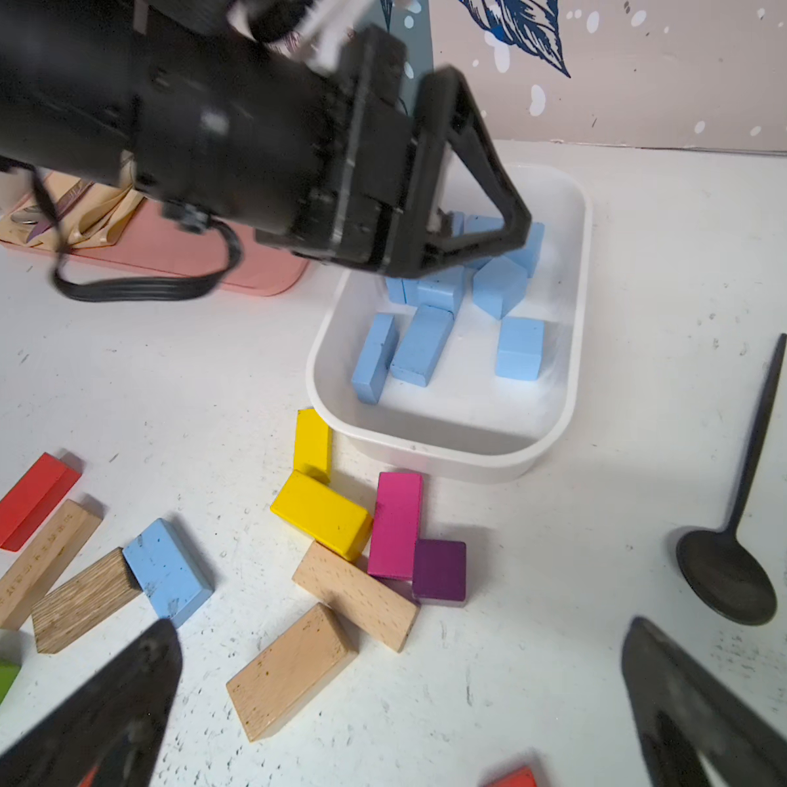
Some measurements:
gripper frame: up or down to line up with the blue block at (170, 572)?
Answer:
down
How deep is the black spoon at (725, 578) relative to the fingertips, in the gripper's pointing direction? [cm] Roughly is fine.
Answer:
11
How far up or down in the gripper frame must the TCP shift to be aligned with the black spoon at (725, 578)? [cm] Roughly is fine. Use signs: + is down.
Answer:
10
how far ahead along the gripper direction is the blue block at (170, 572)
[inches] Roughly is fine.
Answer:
5
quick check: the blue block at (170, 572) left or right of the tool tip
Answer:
left
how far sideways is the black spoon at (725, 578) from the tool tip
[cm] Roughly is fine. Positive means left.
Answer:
-17
